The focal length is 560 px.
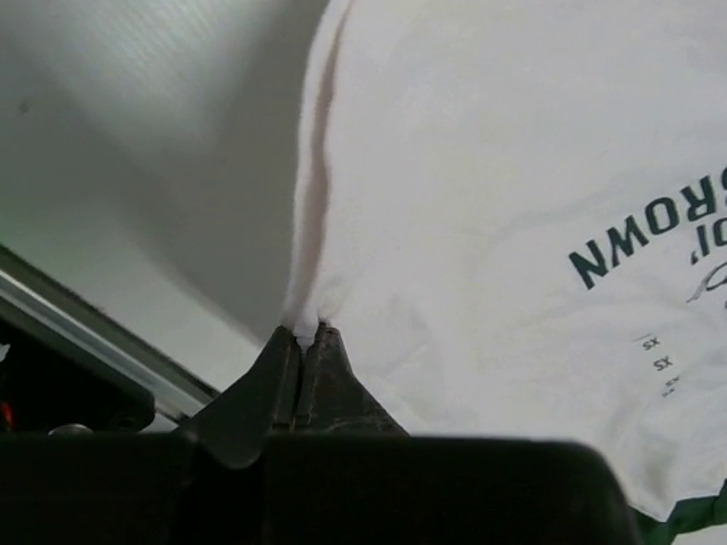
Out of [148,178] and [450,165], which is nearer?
[148,178]

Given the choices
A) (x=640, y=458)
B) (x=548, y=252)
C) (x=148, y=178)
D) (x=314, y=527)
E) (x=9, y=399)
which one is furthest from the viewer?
(x=640, y=458)

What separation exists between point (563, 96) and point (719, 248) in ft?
0.504

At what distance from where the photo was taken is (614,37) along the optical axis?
219 mm

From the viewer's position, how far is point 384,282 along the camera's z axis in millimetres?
248

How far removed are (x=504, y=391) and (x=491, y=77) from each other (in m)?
0.185

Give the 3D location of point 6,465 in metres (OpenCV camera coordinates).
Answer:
(-0.021, 0.012, 0.032)

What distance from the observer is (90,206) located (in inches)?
7.70

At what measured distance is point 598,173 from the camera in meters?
0.256

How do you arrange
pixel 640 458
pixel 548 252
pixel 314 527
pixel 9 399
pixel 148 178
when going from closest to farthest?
pixel 314 527 < pixel 148 178 < pixel 9 399 < pixel 548 252 < pixel 640 458

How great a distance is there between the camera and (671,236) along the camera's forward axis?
29.6cm

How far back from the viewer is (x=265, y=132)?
7.86 inches

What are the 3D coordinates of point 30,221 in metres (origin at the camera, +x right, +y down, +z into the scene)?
(-0.118, -0.018, 0.192)

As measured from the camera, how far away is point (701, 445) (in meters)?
0.453

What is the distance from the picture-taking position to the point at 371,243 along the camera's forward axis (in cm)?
23.5

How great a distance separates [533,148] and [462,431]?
17.5 centimetres

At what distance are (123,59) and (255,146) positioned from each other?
0.052 metres

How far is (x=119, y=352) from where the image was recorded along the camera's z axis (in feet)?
0.773

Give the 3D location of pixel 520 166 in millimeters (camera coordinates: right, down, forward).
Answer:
(65, -44, 240)

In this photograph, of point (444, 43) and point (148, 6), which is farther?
point (444, 43)

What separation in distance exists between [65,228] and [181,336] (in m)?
0.069

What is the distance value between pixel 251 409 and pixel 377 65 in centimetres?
14.4
